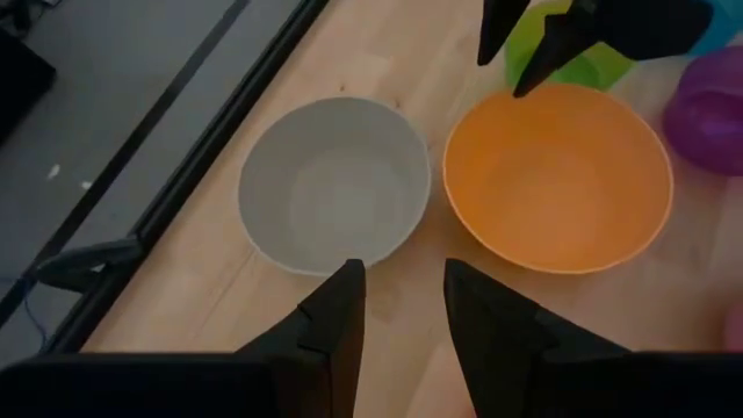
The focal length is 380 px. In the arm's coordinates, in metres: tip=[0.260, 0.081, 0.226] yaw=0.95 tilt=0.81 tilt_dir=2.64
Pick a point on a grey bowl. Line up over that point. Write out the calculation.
Grey bowl: at (333, 187)
Spot straight below the gripper: (420, 356)
Error right in the picture ≈ -0.080 m
Error up in the picture ≈ 0.159 m
Picture right, in the arm's axes = (cos(yaw), sin(yaw)) = (cos(0.95), sin(0.95)) = (0.582, 0.813)
Picture up, in the arm's axes = (-sin(yaw), cos(yaw)) = (-0.813, 0.582)
Move = error right × picture right + error up × picture up = -0.080 × (0.582, 0.813) + 0.159 × (-0.813, 0.582) = (-0.176, 0.027) m
New position = tip + move = (0.260, 0.081) + (-0.176, 0.027) = (0.084, 0.108) m
Length of the move = √((-0.176)² + 0.027²) = 0.178 m
Lined up before the move (within 0.02 m)? 0.178 ≥ 0.02, so no
